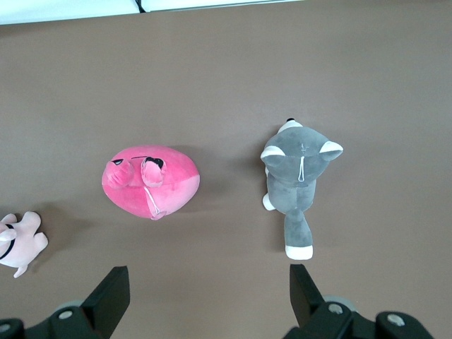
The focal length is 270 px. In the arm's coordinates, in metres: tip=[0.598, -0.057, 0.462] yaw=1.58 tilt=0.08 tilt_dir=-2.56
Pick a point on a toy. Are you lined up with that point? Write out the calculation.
Toy: pixel (150, 180)
Where the gripper would land: (230, 186)
Error right in the picture ~ -0.124 m
Error up in the picture ~ 0.031 m
Picture right, in the arm's axes = (cos(yaw), sin(yaw)) = (cos(1.58), sin(1.58)) = (-0.009, 1.000)
Picture up, in the arm's axes = (-sin(yaw), cos(yaw)) = (-1.000, -0.009)
Move = error right * picture right + error up * picture up = -0.124 * (-0.009, 1.000) + 0.031 * (-1.000, -0.009) = (-0.030, -0.124) m
New position = tip + move = (0.598, -0.057) + (-0.030, -0.124) = (0.568, -0.181) m
Distance to move = sqrt((-0.030)**2 + (-0.124)**2) = 0.128 m
Lined up (within 0.02 m)? 0.128 >= 0.02, so no
